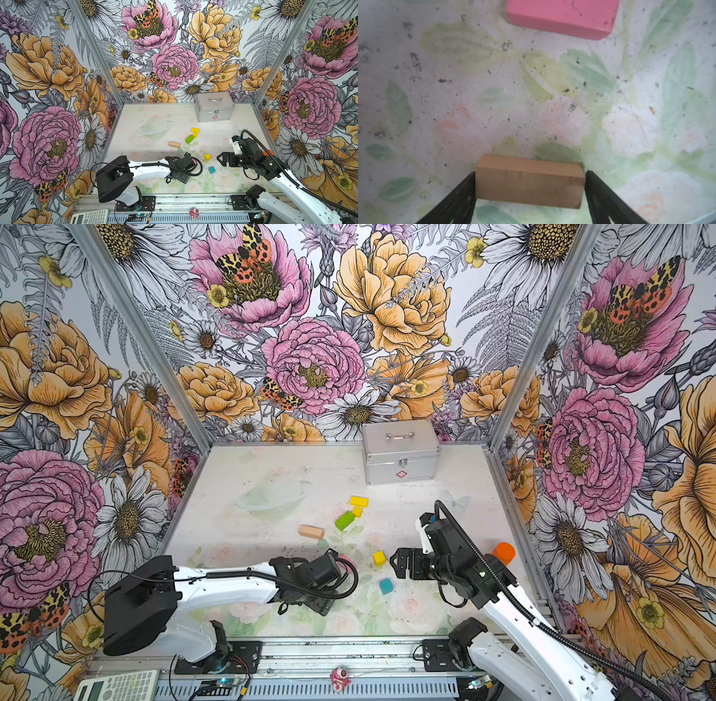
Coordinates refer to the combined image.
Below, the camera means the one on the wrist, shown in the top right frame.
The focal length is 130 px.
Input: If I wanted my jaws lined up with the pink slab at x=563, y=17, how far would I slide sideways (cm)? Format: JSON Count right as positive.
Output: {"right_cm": 1.8}
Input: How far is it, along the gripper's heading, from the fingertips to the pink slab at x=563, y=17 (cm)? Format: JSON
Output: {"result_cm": 2.0}
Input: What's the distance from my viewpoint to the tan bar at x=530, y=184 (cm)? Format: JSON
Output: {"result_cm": 8.5}
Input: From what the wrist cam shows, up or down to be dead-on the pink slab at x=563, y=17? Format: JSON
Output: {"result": "up"}
